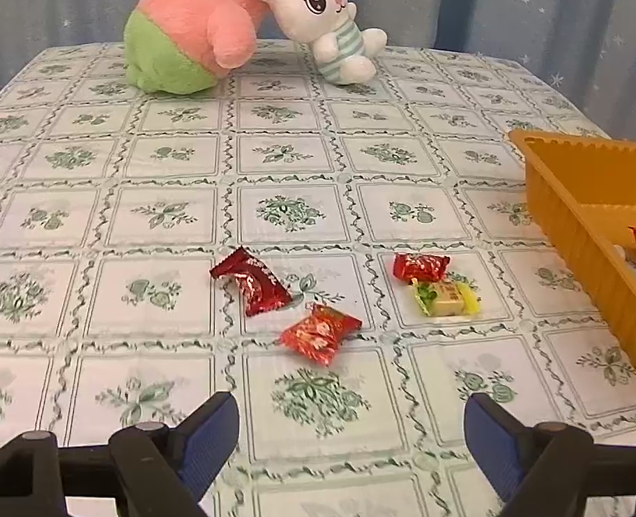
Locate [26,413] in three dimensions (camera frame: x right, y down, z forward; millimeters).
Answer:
(-167, 85, 253)

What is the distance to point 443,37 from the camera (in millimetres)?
859

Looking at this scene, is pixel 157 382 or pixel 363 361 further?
pixel 363 361

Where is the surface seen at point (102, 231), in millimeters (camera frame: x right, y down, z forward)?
(-166, -21, 376)

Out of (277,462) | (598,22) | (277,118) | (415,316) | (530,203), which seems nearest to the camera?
(277,462)

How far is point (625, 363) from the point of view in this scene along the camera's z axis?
0.318 metres

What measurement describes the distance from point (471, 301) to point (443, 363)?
0.056 metres

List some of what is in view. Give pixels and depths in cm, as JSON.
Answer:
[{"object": "small red candy", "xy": [420, 267], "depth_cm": 35.3}, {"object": "yellow-green candy", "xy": [446, 300], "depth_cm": 33.8}, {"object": "brighter red candy", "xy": [321, 333], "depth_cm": 30.0}, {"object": "table", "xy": [19, 225], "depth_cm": 37.2}, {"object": "dark red candy", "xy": [251, 281], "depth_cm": 32.9}]

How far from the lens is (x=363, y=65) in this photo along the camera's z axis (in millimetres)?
590

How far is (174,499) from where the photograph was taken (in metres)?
0.072

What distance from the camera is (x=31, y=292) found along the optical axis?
1.056 ft

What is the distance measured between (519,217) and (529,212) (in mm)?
14

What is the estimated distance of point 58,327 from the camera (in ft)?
0.993

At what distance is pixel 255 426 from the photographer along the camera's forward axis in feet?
0.878

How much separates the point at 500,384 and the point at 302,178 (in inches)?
9.55

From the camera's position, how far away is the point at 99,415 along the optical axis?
0.260 metres

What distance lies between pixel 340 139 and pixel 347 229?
0.140m

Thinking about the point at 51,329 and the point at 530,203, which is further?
the point at 530,203
